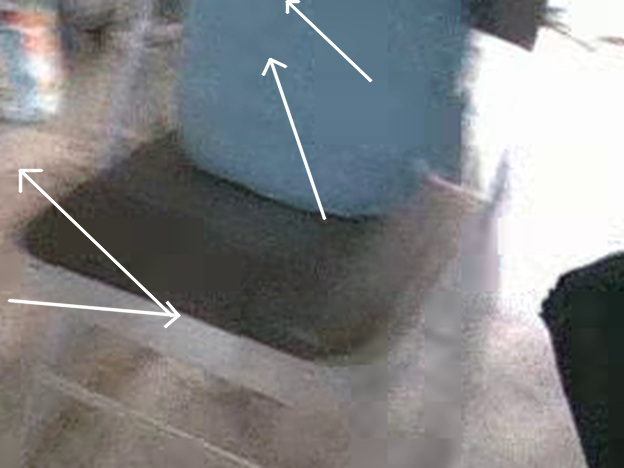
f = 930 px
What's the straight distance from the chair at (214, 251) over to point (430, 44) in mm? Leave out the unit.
268
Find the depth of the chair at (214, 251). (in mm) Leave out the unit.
860
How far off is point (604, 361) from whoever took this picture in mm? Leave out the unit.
99
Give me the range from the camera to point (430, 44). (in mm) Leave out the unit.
864
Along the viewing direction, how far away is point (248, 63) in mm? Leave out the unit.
910
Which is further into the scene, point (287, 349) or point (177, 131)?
point (177, 131)
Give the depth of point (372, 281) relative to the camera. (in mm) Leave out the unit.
849
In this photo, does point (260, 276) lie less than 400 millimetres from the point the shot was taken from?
nope
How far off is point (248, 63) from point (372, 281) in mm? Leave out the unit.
245
